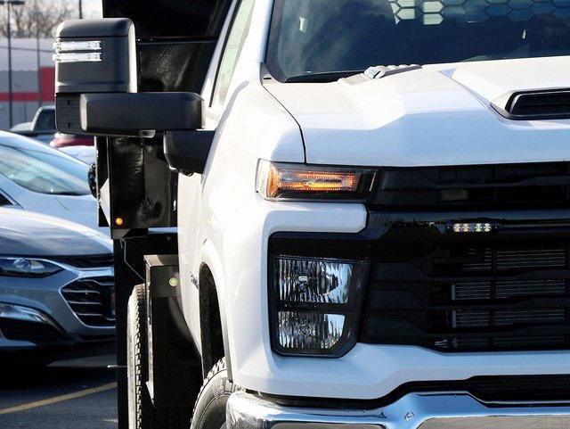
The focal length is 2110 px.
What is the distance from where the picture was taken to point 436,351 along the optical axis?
16.7ft

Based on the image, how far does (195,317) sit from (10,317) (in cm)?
627

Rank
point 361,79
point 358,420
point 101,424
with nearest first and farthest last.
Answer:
point 358,420
point 361,79
point 101,424

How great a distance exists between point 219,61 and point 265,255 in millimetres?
3027

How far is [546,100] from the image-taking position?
520cm

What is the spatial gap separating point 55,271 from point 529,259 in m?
8.78

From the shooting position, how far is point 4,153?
54.7ft

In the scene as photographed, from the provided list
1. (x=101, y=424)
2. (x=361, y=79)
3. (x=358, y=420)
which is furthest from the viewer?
(x=101, y=424)

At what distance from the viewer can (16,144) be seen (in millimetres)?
17088

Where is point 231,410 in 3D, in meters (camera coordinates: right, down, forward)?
(-0.14, 0.50, 5.37)

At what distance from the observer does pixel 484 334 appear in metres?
5.12

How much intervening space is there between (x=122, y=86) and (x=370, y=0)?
104cm

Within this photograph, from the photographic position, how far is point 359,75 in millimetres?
6287

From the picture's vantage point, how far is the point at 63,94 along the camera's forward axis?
6.81 metres

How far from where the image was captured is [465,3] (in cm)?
706

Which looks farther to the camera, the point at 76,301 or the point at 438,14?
the point at 76,301

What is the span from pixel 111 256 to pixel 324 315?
9107 millimetres

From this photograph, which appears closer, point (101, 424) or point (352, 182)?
point (352, 182)

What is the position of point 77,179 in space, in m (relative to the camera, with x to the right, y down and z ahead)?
(-1.67, -0.28, 17.00)

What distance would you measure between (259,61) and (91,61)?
0.60 metres

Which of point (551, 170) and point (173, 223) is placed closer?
point (551, 170)

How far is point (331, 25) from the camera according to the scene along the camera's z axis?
6888 mm

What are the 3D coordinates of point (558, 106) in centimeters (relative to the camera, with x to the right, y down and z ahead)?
(67, -26, 519)
